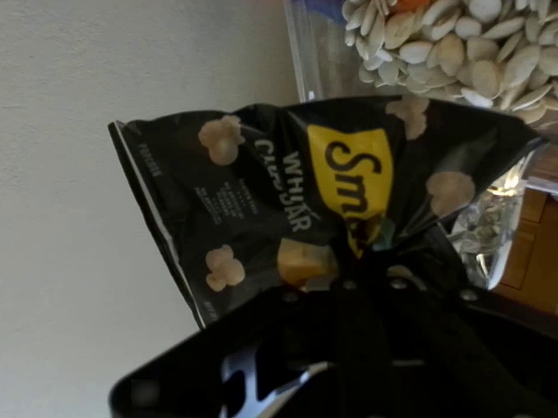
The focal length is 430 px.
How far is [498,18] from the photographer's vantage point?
0.185 m

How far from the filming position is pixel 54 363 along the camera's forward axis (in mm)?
743

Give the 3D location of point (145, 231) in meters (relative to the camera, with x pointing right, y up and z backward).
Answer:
(-0.257, -0.044, -0.814)

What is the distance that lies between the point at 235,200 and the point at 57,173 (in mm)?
539

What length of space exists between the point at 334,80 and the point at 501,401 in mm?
210

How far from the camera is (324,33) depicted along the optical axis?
23.2 cm

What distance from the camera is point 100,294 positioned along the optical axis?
30.54 inches

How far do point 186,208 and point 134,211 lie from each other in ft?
2.166

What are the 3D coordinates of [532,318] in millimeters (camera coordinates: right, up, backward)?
(65, -28, -110)

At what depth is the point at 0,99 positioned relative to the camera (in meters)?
0.495

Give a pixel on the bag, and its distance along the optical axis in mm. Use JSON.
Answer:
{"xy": [249, 191], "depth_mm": 149}

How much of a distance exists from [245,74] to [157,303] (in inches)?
21.23

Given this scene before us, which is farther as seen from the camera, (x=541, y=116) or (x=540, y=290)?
(x=540, y=290)

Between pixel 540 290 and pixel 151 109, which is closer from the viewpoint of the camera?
pixel 151 109

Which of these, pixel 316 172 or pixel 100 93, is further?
pixel 100 93

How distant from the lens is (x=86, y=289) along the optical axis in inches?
29.14

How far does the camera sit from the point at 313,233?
15.0 centimetres

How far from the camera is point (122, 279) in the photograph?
81.1cm
